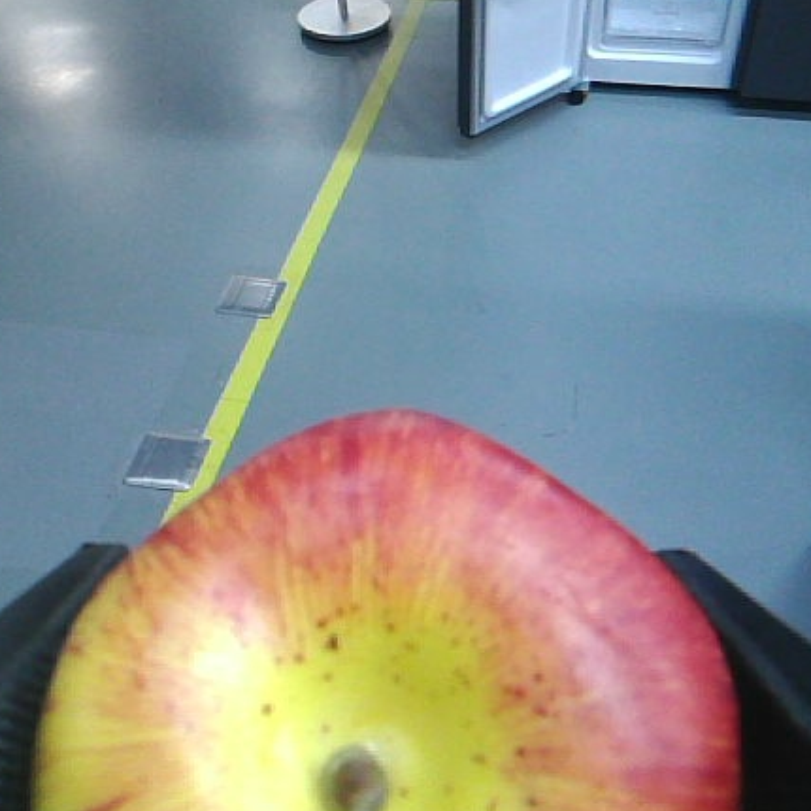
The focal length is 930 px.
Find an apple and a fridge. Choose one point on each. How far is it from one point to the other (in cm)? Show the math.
Apple: pixel (391, 651), depth ≈ 8.9 cm
Fridge: pixel (551, 25), depth ≈ 217.2 cm
Gap in the image plane ≈ 93.5 cm
Depth gap = 217.2 − 8.9 = 208.3 cm
Total distance = √(gap in the image plane² + depth gap²) = √(93.5² + 208.3²) = 228.3 cm
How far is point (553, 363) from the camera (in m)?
1.71
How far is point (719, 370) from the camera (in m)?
1.67
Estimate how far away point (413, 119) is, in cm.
237.0
